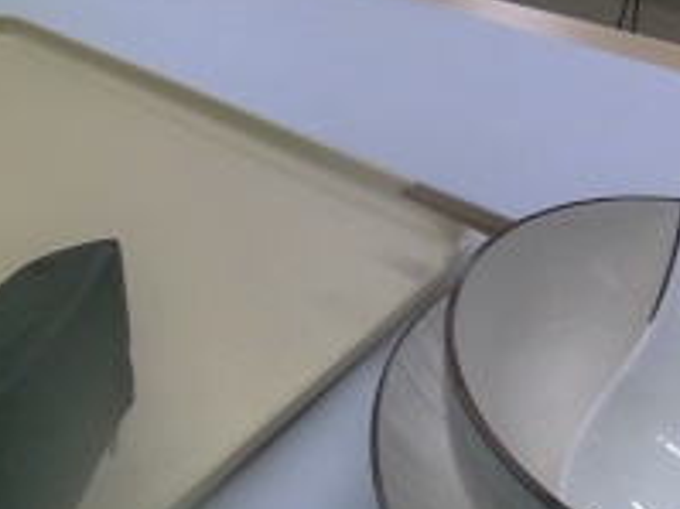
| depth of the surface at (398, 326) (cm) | 26.4 |
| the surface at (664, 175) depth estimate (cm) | 34.5 |
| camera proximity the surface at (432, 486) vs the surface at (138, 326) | surface at (432, 486) |
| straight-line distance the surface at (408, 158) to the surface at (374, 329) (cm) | 13.1 |
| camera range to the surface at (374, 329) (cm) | 25.0 |
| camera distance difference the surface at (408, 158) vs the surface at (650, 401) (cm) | 17.7 |
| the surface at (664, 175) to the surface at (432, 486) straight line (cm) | 22.5 |
